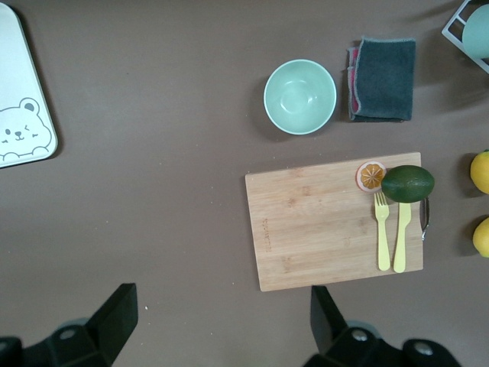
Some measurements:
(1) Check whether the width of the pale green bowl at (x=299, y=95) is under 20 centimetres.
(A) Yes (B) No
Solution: A
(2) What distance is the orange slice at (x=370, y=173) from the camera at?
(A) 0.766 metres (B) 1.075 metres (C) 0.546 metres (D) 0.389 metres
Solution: C
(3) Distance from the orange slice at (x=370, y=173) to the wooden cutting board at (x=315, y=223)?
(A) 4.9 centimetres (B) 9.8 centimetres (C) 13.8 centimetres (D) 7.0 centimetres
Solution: C
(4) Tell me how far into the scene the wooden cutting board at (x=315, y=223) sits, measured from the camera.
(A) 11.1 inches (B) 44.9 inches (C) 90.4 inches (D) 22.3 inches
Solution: D
